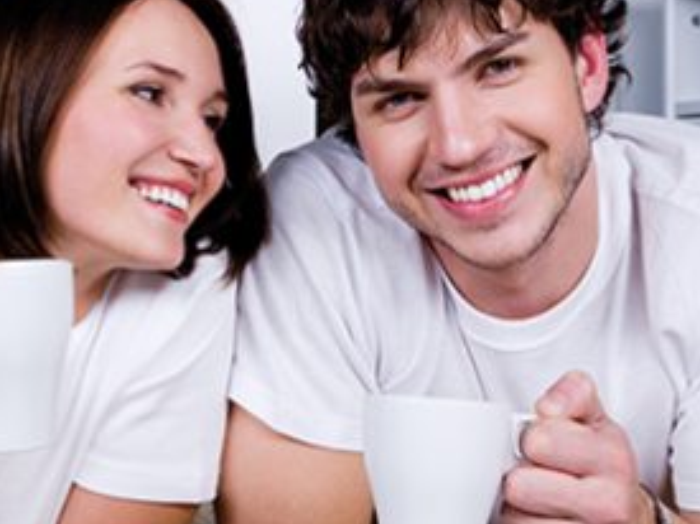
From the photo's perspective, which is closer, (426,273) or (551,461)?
(551,461)

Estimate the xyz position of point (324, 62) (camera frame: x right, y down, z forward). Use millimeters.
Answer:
(-15, -116, 1028)

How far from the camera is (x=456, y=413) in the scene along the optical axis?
65 cm

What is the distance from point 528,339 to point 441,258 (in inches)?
2.9

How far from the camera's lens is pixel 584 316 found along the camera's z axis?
104cm

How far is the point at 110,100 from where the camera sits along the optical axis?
3.10 ft

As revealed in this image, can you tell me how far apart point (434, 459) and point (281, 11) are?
49.3 inches

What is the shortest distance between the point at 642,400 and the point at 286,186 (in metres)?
0.26

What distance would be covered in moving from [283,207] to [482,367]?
6.4 inches

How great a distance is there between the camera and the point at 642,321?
1049 mm

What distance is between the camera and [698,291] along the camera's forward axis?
1014 mm

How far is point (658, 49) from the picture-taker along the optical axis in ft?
7.36

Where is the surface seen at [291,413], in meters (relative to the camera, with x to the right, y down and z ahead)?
(-0.03, 0.09, 1.03)

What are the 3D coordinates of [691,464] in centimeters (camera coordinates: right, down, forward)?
(19, 11, 100)

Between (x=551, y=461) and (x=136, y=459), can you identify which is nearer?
(x=551, y=461)

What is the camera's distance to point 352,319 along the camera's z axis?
3.47 feet

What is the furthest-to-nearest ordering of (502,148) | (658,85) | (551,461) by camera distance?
1. (658,85)
2. (502,148)
3. (551,461)

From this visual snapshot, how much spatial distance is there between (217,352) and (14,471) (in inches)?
5.5

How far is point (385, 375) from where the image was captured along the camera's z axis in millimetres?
1071

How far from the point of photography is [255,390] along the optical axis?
1.04 m

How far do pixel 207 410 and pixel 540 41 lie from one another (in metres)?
0.28

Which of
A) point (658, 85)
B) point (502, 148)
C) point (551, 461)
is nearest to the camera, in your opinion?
point (551, 461)

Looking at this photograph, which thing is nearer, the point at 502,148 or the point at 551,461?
the point at 551,461
